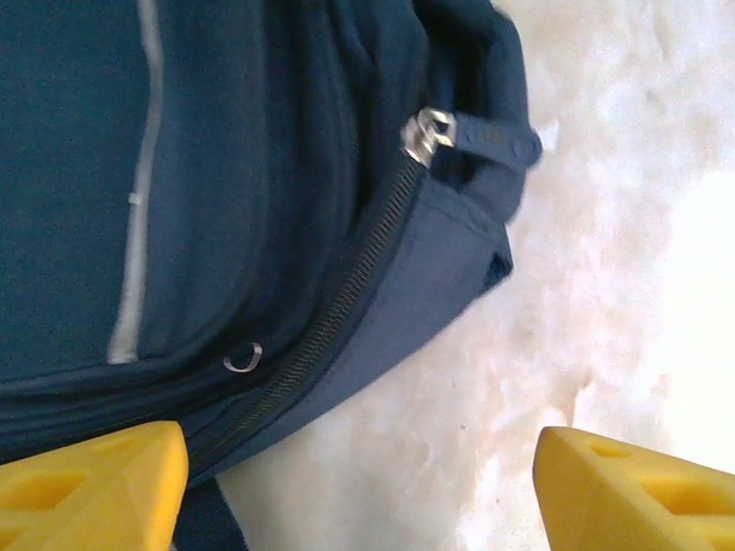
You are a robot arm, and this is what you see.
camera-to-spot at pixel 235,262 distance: 15.8 cm.
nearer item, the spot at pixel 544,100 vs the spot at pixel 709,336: The spot at pixel 709,336.
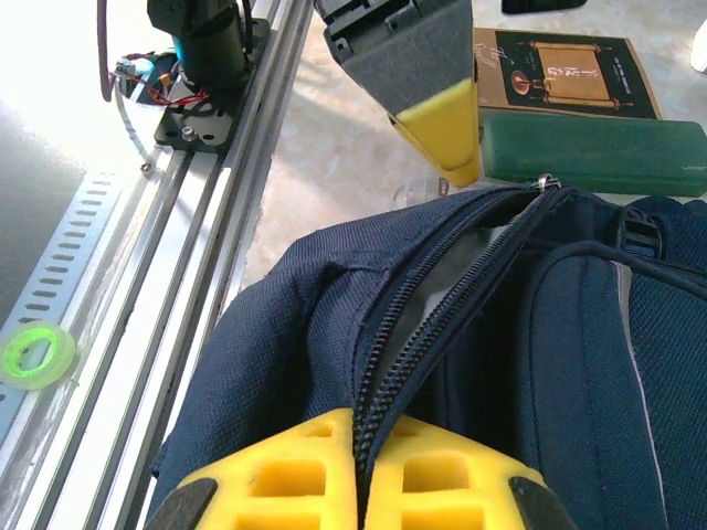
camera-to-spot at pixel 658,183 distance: 36.4 cm.
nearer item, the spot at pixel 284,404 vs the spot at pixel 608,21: The spot at pixel 284,404.
